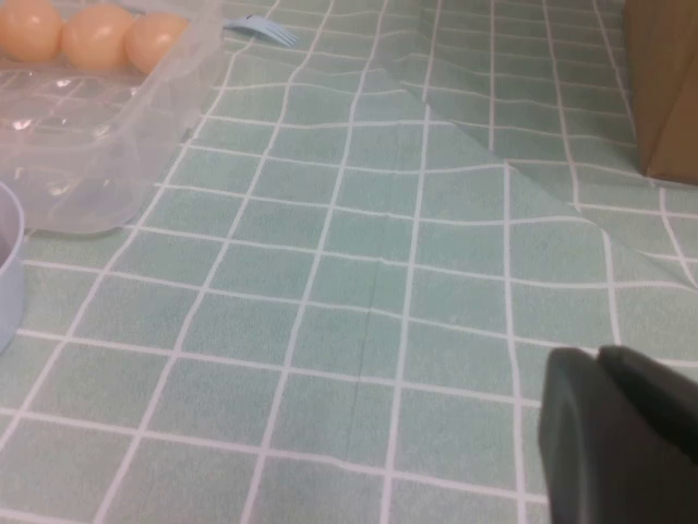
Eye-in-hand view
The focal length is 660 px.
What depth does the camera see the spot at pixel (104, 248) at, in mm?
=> Its depth is about 328 millimetres.
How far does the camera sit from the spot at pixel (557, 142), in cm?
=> Depth: 42.5 centimetres.
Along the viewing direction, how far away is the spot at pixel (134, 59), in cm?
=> Depth: 43.9 centimetres.
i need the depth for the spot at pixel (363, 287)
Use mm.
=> The spot at pixel (363, 287) sits about 314 millimetres away.
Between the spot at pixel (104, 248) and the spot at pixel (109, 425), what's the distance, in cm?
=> About 10.7 centimetres apart.
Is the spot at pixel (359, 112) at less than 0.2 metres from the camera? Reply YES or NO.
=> NO
